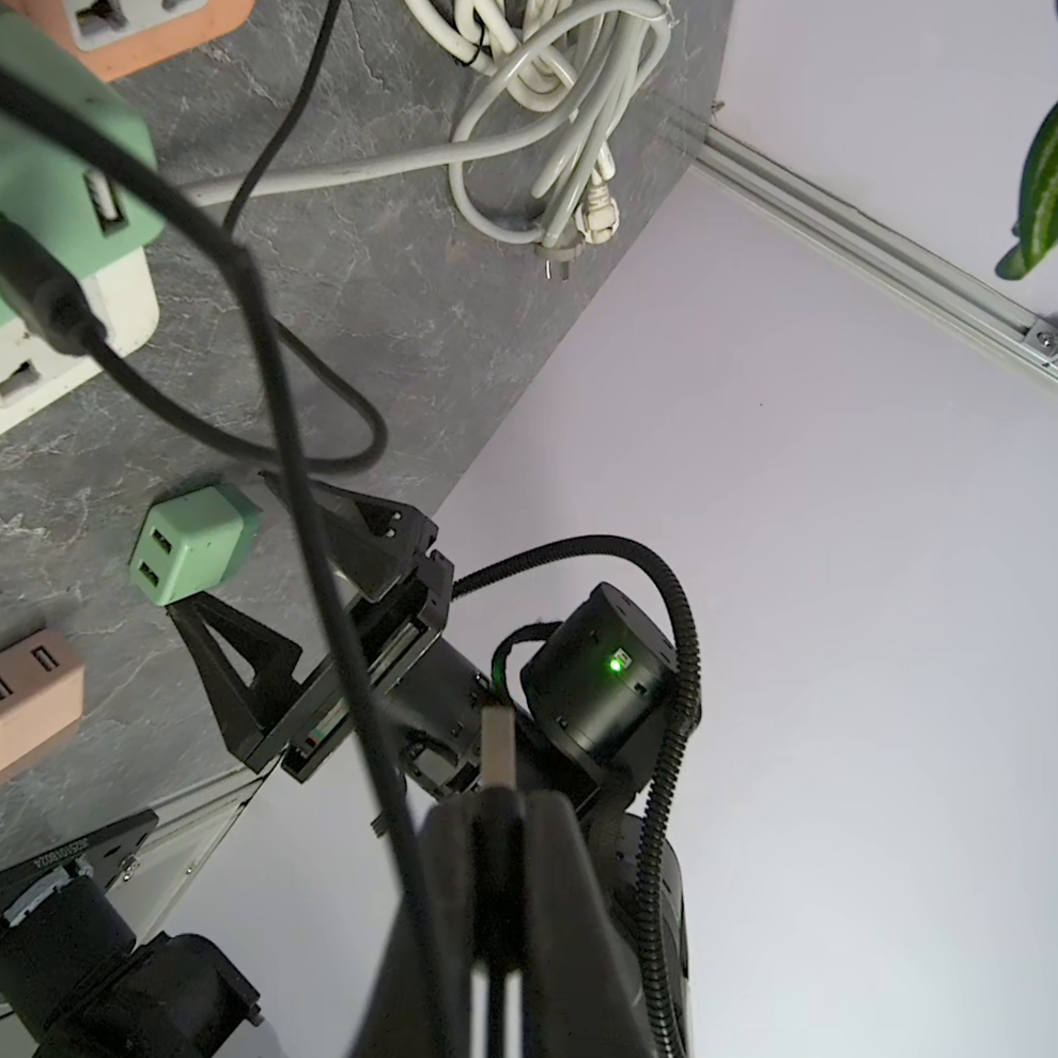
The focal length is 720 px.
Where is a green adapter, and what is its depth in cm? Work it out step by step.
Location: (199, 529)
Edges: (178, 497), (212, 587)
Size in the image = √((212 - 178)² + (587 - 497)²) = 96 px
Actual size ≈ 4.2 cm
Depth = focal length × actual size / size in the image = 720 × 4.2 / 96 = 31.5 cm
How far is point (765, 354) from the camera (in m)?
0.724
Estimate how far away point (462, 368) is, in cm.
51.8
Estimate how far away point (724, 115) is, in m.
0.717
